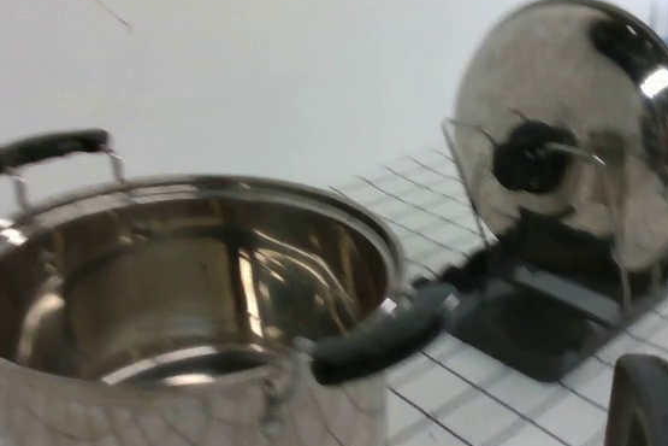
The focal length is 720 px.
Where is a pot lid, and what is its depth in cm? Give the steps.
Location: (581, 134)
Endpoints: (558, 223), (615, 7)
Apparent size = √((615 - 558)² + (223 - 7)²) = 223 px
Actual size ≈ 16.0 cm
Distance from the camera = focal length · actual size / apparent size = 720 · 16.0 / 223 = 51.7 cm
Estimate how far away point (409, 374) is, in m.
0.512
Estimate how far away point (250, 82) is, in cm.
72.1
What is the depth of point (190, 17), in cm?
64.4
